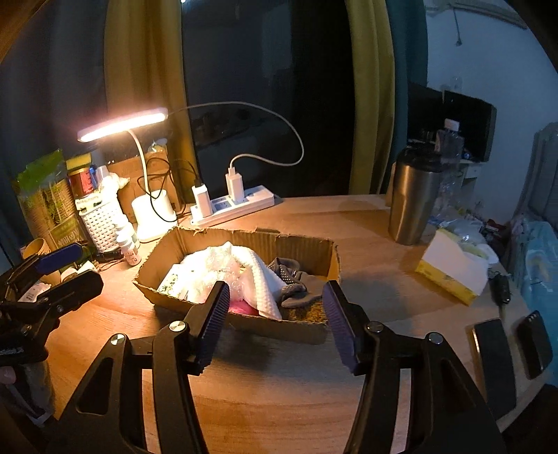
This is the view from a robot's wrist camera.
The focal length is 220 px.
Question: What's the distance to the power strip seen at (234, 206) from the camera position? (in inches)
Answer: 18 inches

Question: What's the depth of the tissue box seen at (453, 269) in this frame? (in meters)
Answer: 0.23 meters

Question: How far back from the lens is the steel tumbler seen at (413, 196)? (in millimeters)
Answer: 294 millimeters

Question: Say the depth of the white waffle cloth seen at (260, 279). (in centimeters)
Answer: 23 centimeters

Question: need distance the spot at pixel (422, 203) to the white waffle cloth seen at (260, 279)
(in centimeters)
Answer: 28 centimeters

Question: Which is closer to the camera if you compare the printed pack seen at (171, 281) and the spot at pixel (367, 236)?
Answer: The printed pack seen at (171, 281)

